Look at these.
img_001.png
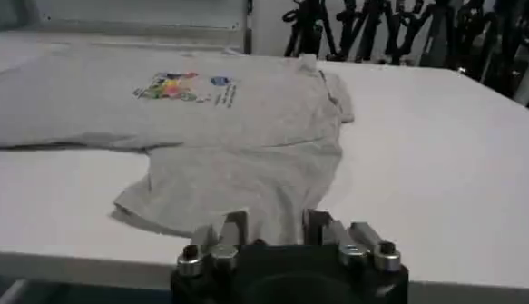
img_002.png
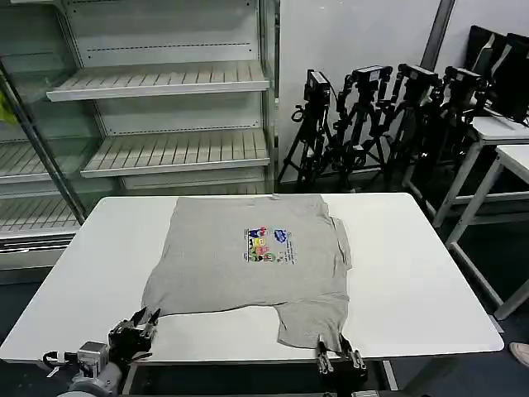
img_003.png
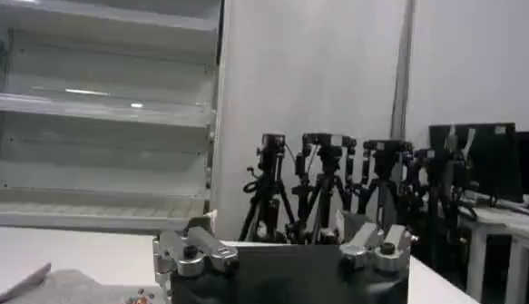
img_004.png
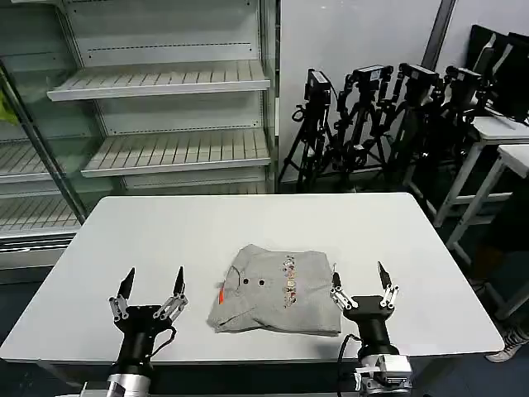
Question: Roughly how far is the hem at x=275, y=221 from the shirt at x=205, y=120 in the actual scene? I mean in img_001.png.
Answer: That's roughly 19.5cm.

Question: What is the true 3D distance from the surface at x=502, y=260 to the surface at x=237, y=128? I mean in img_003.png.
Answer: My estimate is 146.1cm.

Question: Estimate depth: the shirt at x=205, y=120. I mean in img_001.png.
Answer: The depth is 38.5cm.

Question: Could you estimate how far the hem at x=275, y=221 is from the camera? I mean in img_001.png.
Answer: Close to 23.7cm.

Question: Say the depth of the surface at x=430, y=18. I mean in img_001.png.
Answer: I'd estimate 126.3cm.

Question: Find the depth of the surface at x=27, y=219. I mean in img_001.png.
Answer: About 22.9cm from the camera.

